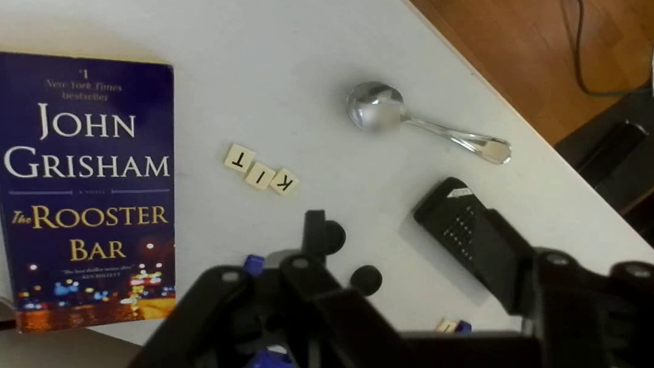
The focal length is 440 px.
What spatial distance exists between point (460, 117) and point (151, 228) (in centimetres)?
27.3

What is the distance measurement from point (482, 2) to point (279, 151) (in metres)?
0.901

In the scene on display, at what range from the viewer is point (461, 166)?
414 millimetres

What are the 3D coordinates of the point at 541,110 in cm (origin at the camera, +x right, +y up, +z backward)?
(58.7, 20.3, -121.8)

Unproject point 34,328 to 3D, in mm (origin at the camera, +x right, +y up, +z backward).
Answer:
(-202, -100, -304)

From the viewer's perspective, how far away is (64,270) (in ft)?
0.972

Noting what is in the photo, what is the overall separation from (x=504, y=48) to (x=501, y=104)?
805 millimetres

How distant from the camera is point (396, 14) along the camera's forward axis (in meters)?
0.344

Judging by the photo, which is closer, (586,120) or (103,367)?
(103,367)

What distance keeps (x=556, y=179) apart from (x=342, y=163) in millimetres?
240

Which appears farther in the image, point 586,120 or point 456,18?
point 586,120

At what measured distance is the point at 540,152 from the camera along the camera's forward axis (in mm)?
440

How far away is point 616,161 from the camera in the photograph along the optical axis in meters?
1.320

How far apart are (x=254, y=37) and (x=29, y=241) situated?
201mm

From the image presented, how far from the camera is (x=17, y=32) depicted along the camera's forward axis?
267mm

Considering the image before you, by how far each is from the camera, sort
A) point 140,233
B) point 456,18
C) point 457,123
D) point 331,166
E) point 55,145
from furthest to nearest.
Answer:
1. point 456,18
2. point 457,123
3. point 331,166
4. point 140,233
5. point 55,145

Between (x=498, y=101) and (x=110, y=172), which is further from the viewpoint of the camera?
(x=498, y=101)

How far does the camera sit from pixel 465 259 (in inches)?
16.55

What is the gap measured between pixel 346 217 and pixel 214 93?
155mm

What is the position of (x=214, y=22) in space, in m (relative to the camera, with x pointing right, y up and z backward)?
(-0.077, 0.111, -0.301)

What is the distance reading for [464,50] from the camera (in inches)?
42.34

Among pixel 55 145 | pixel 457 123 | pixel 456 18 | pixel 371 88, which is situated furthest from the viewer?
pixel 456 18

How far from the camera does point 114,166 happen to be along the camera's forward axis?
0.284m
